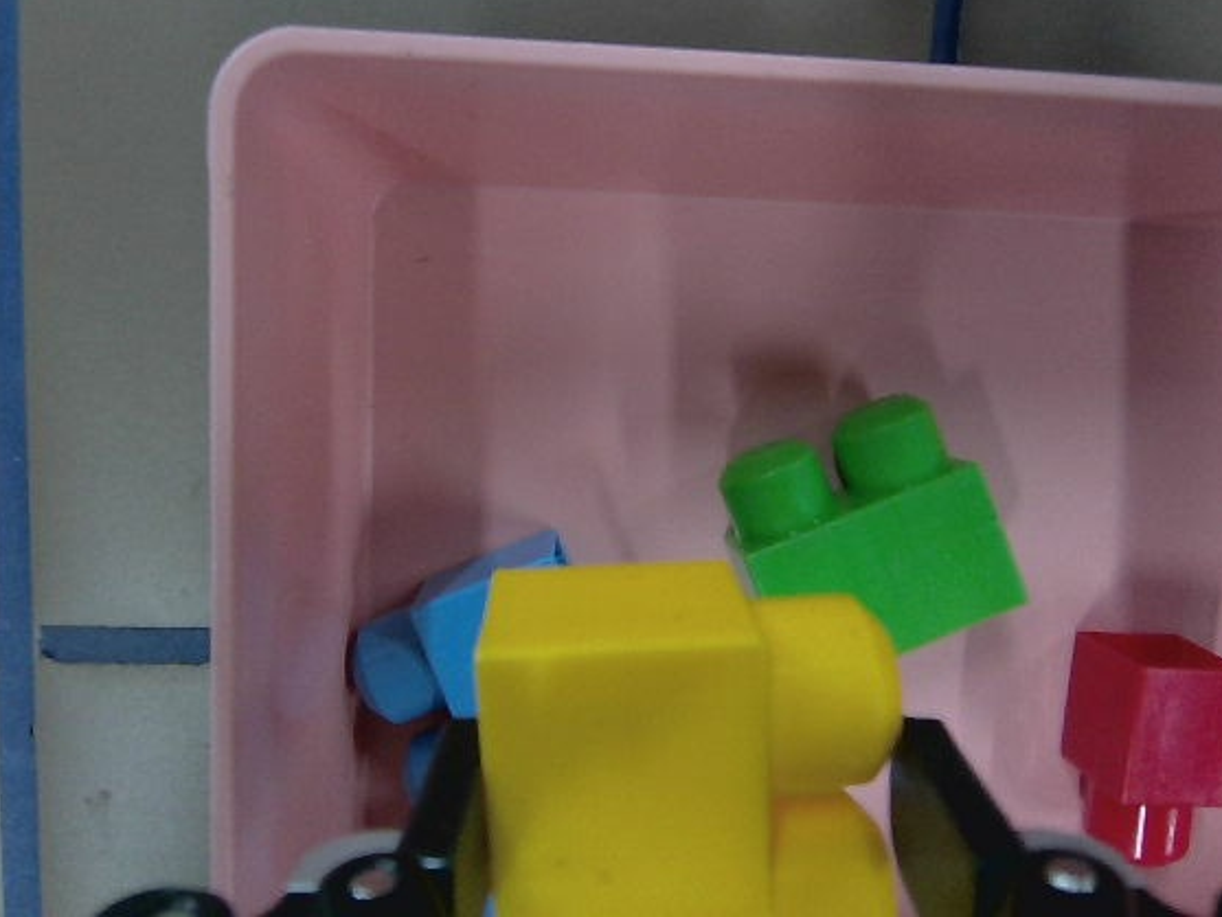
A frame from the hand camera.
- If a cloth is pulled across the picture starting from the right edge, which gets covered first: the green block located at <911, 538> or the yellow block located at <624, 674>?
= the green block
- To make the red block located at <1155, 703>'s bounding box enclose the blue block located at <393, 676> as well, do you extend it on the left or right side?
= left
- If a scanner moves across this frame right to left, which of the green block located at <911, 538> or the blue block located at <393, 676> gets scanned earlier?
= the green block
